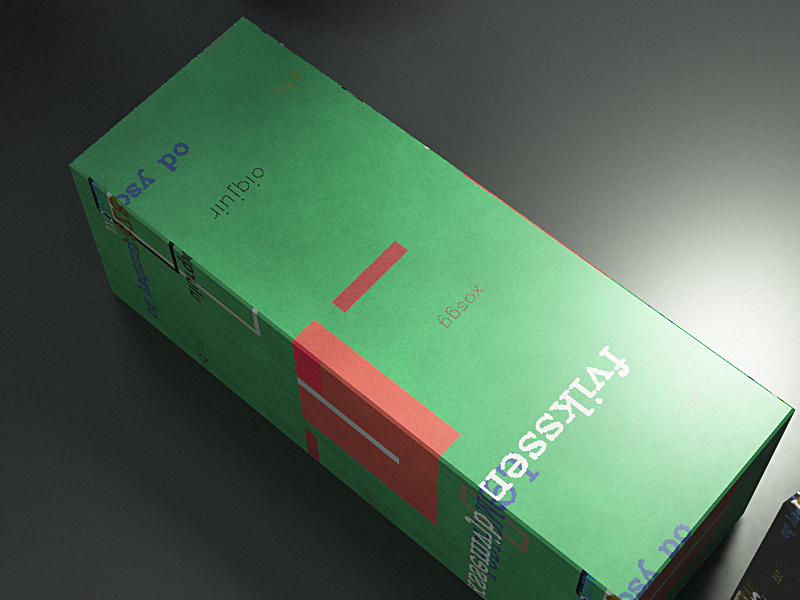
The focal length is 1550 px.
### Is the spot at pixel (162,170) less than 300 mm away from where the picture was taken? True or false?
False.

### Now determine: the spot at pixel (655,423) or the spot at pixel (556,134), which is farther from the camera?
The spot at pixel (556,134).

### distance from camera to the box seen at (422,333) (mm)?
Approx. 403 mm.

### What's the camera's distance to the spot at pixel (225,324) (mm)?
Approx. 433 mm.

### how far the spot at pixel (646,260) from the spot at pixel (288,422)
Use mm.
Approx. 129 mm.

### From where this photo was taken, how far away is the spot at pixel (43,280) (mm)?
Approx. 497 mm.

### What distance is the spot at pixel (646,260) from the camera at (mm)?
Approx. 498 mm.

